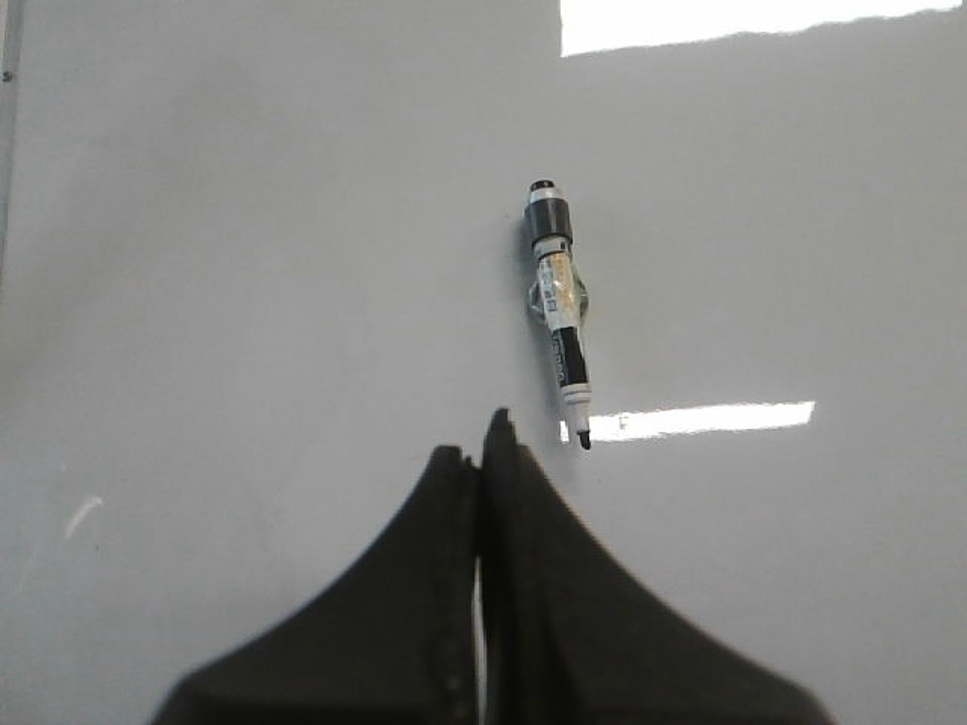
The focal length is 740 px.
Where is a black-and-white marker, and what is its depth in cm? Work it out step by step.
Position in the image: (559, 310)
Edges: (542, 182), (584, 447)
Span in pixels = √((584 − 542)² + (447 − 182)²) = 268 px
Actual span ≈ 13.4 cm
Depth = focal length × actual span / span in pixels = 740 × 13.4 / 268 = 37.0 cm
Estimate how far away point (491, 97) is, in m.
0.411
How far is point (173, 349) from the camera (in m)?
0.387
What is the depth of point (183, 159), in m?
0.411
